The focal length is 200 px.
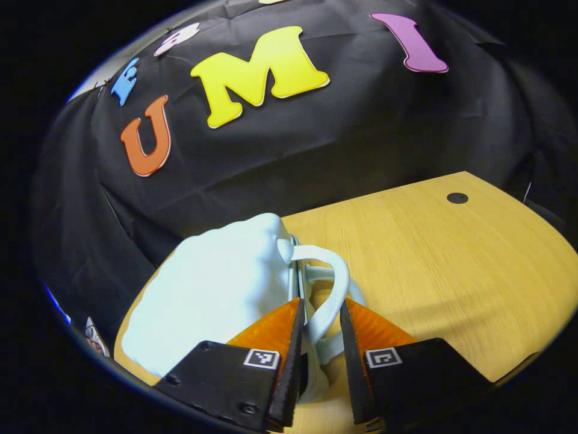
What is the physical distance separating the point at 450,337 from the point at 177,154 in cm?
71.5

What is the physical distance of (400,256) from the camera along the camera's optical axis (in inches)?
9.58

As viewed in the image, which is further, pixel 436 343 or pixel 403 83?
pixel 403 83

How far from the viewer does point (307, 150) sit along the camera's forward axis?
402mm

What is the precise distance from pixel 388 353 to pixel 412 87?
1.651 ft

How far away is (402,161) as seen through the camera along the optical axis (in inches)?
14.49

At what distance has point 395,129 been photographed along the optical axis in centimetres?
33.2

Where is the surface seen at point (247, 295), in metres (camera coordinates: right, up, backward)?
(-0.035, -0.069, -0.137)

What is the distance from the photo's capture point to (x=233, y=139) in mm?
419

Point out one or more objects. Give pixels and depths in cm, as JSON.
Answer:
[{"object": "pale blue suitcase", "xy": [212, 289], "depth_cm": 15.2}]

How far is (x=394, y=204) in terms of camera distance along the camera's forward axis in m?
0.362

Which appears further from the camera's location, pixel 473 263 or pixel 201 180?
pixel 201 180

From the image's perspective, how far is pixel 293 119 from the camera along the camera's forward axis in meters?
0.369

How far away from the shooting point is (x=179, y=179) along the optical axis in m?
0.509

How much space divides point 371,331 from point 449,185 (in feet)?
1.440

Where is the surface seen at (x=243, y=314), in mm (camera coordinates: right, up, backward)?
(-37, -80, -121)

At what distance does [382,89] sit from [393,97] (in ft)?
0.109

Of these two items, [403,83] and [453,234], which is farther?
[403,83]
